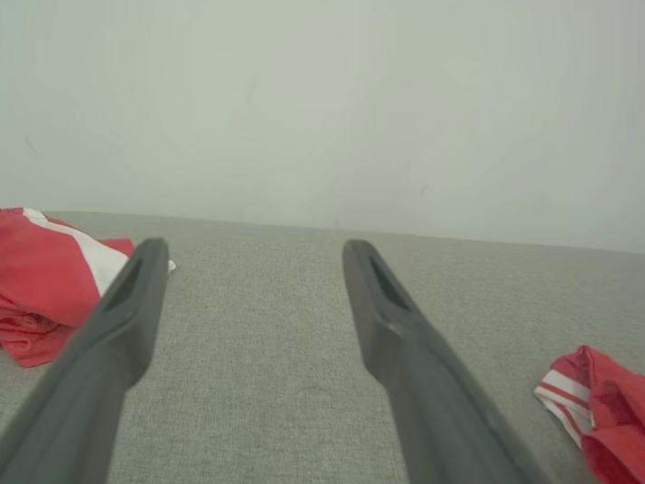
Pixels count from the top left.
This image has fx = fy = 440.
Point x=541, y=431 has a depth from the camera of 11.0 inches.
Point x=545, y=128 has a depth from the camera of 26.5 inches.
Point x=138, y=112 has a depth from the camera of 22.9 inches.
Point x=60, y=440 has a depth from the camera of 2.3 inches.
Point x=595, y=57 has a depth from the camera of 25.2 inches.
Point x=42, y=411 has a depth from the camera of 2.3 inches.
